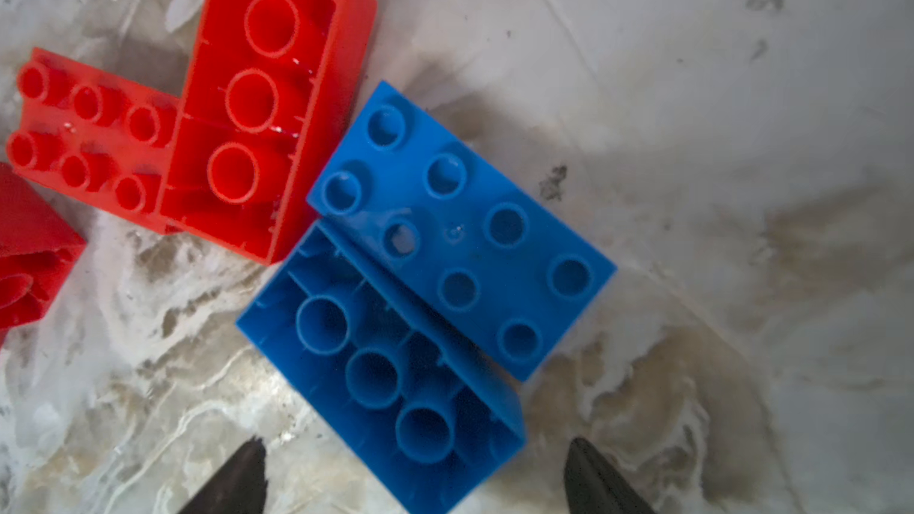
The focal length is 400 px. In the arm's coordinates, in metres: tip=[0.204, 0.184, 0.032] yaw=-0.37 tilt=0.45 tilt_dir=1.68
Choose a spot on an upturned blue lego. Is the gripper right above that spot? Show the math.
Upturned blue lego: at (390, 374)
Where the gripper would land: (411, 463)
Gap right in the picture ≈ -0.007 m
Gap up in the picture ≈ 0.017 m
Picture right, in the arm's axes = (cos(yaw), sin(yaw)) = (cos(-0.37), sin(-0.37)) = (0.932, -0.362)
Picture up, in the arm's axes = (-sin(yaw), cos(yaw)) = (0.362, 0.932)
Move = gap right × picture right + gap up × picture up = -0.007 × (0.932, -0.362) + 0.017 × (0.362, 0.932) = (0.000, 0.018) m
New position = tip + move = (0.204, 0.184) + (0.000, 0.018) = (0.204, 0.202) m
Distance to move = √(0.000² + 0.018²) = 0.018 m
Lined up (within 0.02 m)? 0.018 < 0.02, so yes
